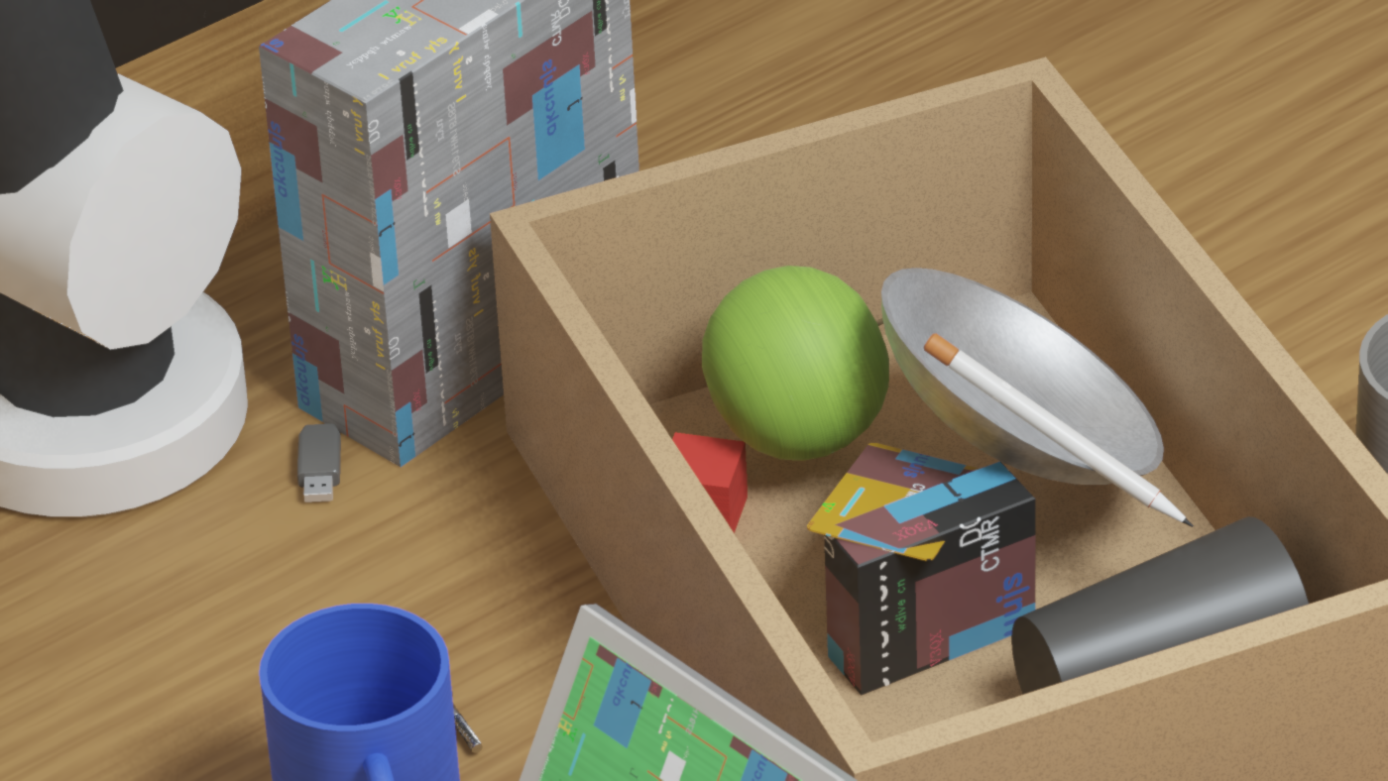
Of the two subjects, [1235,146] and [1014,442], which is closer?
[1014,442]

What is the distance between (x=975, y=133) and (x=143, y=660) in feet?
1.404

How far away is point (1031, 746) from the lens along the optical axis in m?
2.048

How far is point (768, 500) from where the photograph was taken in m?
2.323

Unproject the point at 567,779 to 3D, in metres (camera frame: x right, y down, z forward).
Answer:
(-0.047, 0.144, 2.013)

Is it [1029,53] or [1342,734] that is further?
[1029,53]

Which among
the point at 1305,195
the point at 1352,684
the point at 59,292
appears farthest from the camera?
the point at 1305,195

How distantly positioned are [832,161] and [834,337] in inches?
4.17

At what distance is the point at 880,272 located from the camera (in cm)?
238.4

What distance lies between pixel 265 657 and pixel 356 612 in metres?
0.044

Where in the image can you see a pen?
(1051, 426)

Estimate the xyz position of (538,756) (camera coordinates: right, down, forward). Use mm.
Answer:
(-58, 137, 2023)

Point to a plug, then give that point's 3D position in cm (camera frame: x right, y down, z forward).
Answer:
(318, 461), at (-16.2, 3.1, 234.5)

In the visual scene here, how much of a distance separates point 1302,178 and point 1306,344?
121mm

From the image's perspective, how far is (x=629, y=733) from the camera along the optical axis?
199.3 centimetres

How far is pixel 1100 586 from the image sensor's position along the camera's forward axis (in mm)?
2175

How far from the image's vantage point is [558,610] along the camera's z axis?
7.472 ft

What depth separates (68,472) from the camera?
91.14 inches

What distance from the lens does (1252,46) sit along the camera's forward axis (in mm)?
2570
